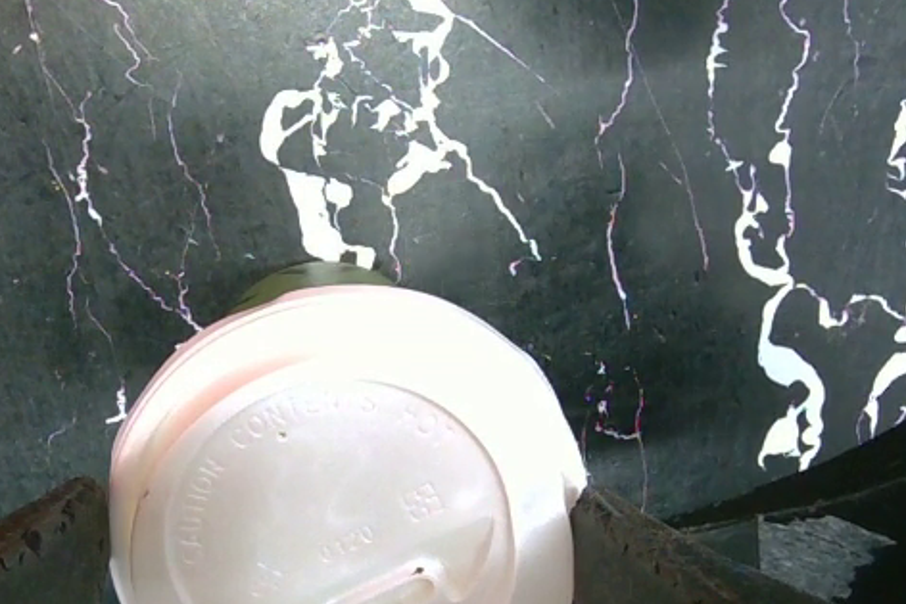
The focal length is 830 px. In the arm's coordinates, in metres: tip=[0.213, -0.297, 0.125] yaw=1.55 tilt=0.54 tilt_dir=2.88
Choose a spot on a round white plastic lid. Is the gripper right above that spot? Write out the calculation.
Round white plastic lid: at (350, 472)
Spot straight below the gripper: (336, 503)
Gap right in the picture ~ 0.002 m
Gap up in the picture ~ 0.009 m
Picture right, in the arm's axes = (cos(yaw), sin(yaw)) = (cos(1.55), sin(1.55)) = (0.021, 1.000)
Picture up, in the arm's axes = (-sin(yaw), cos(yaw)) = (-1.000, 0.021)
Move = gap right * picture right + gap up * picture up = 0.002 * (0.021, 1.000) + 0.009 * (-1.000, 0.021) = (-0.009, 0.002) m
Target = tip + move = (0.213, -0.297) + (-0.009, 0.002) = (0.204, -0.295) m
Distance to move = sqrt((-0.009)**2 + 0.002**2) = 0.009 m
Lined up (within 0.02 m)? 0.009 < 0.02, so yes
